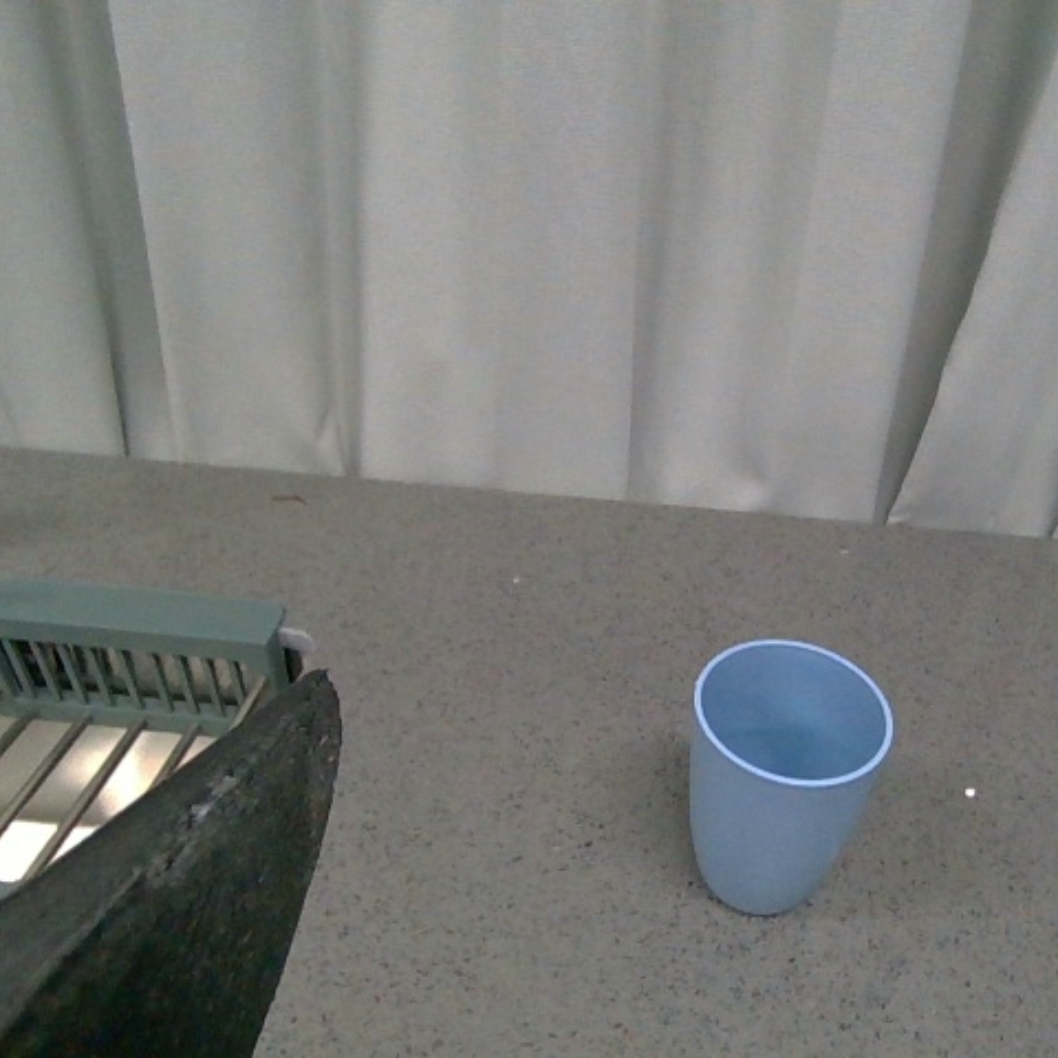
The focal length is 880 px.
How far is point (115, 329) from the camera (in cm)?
64.2
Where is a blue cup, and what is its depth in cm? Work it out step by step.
Location: (792, 726)
Endpoints: (791, 642), (791, 907)
Size in the image = 907 - 642 = 265 px
Actual size ≈ 11.1 cm
Distance from the camera = focal length * actual size / size in the image = 880 * 11.1 / 265 = 36.9 cm
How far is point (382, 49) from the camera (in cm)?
51.3
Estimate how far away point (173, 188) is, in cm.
55.8
